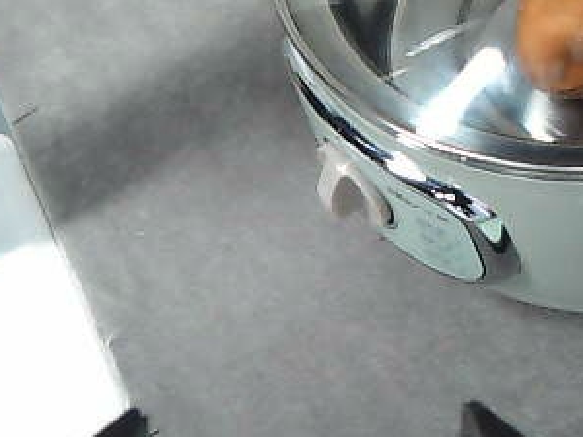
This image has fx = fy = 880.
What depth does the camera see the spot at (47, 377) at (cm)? Looks like 44 centimetres.
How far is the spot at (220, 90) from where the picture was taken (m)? Depth: 0.48 metres.
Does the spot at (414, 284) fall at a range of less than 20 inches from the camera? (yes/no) Yes.
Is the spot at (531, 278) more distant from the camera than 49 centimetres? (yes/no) No.
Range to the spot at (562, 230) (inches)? Depth: 11 inches.
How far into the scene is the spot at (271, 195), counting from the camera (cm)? About 44 centimetres.
